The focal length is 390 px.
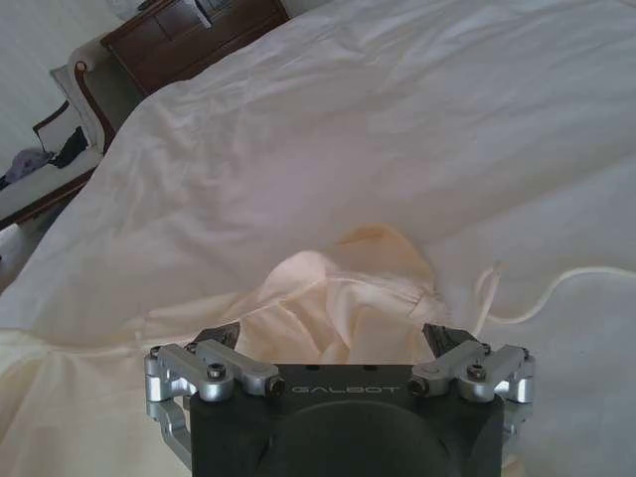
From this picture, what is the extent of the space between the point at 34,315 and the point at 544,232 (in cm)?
63.8

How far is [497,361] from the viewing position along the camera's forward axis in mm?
134

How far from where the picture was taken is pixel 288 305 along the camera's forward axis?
1.047ft

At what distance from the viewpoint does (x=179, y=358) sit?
0.14 metres

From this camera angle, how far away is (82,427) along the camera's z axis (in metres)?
0.32

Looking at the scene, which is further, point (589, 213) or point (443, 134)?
point (443, 134)

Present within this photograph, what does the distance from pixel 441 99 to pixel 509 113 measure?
95 millimetres

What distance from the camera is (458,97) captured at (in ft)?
1.44

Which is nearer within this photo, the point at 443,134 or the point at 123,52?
the point at 443,134

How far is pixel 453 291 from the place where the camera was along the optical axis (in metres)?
0.27

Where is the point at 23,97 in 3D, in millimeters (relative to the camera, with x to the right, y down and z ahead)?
(-2417, -1196, 3206)

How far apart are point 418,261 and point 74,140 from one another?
3.26 meters

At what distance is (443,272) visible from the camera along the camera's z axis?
0.28 meters

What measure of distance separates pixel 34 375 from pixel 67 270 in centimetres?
22.8

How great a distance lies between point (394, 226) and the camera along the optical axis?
353 millimetres

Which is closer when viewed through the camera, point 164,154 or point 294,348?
point 294,348

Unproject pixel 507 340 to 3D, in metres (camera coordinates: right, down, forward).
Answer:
(0.114, 0.059, 0.229)

